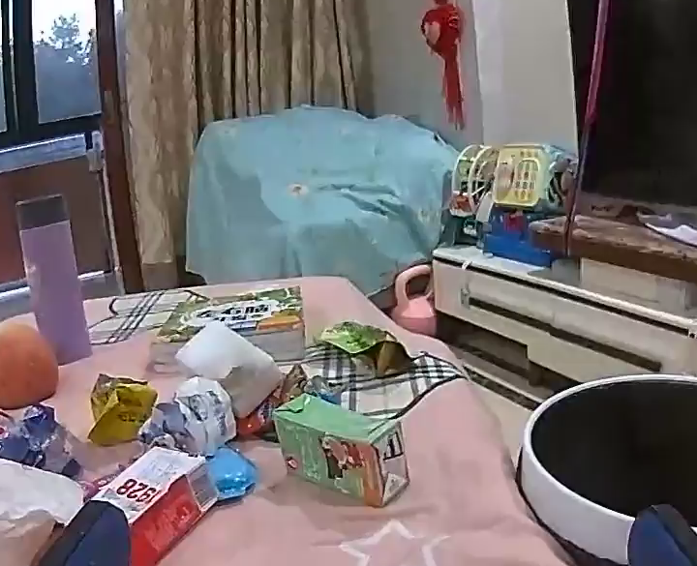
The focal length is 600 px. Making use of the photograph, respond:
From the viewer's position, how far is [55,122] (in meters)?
3.616

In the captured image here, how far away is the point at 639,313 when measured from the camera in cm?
119.6

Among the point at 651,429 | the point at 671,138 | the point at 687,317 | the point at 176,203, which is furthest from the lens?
the point at 176,203

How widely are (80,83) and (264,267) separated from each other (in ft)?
8.688

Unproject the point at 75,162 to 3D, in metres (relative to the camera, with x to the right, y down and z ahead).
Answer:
(-1.829, -0.835, 3.651)

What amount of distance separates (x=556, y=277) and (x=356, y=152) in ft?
3.000

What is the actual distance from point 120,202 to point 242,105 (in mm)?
712

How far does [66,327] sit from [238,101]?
2.164 metres

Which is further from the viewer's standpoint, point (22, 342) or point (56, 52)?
point (56, 52)

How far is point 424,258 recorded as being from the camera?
6.458 ft

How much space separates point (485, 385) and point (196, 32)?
1.946m

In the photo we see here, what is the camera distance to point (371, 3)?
2.694 m

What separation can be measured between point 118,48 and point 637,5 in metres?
2.155

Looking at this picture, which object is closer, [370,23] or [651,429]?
[651,429]

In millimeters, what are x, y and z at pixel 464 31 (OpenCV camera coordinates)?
(400, -904, 1969)

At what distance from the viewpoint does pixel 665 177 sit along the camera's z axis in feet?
4.220

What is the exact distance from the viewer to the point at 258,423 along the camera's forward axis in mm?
435

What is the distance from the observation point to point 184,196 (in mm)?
2568

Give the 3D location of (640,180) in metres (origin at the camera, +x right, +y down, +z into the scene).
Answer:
(0.726, -0.269, 1.356)

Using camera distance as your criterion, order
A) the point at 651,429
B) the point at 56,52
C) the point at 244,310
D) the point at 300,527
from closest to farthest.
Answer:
1. the point at 300,527
2. the point at 651,429
3. the point at 244,310
4. the point at 56,52

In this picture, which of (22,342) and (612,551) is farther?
(22,342)

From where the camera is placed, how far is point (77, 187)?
12.074 feet

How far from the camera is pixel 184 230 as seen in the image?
8.497 ft
